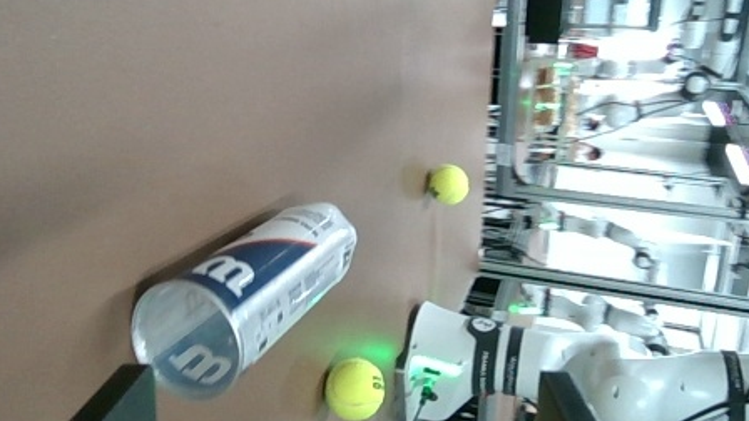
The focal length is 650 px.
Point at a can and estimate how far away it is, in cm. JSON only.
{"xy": [206, 323], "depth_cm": 38.6}
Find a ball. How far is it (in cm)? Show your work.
Position in the image: (355, 390)
Edges: (332, 367), (375, 410)
Span in pixels = √((375 - 332)² + (410 - 367)²) = 61 px
Real span ≈ 6.6 cm
Depth = focal length · real span / span in pixels = 650 · 6.6 / 61 = 70.3 cm
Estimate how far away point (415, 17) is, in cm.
93.1
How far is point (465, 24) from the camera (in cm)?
127.1
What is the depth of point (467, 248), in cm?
156.8
